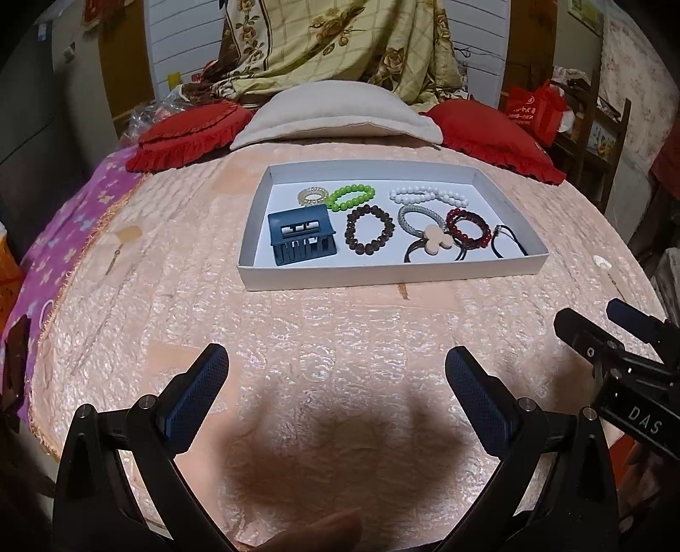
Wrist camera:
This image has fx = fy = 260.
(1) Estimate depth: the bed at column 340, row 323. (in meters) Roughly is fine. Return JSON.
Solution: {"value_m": 0.21}
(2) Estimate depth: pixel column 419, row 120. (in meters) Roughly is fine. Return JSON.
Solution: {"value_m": 0.44}
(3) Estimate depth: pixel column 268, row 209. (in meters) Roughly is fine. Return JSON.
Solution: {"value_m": 0.32}
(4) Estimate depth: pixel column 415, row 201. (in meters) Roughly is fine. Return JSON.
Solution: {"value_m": 0.33}
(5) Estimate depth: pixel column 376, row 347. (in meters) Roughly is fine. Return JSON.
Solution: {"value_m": 0.20}
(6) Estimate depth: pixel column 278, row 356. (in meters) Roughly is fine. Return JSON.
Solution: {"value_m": 0.19}
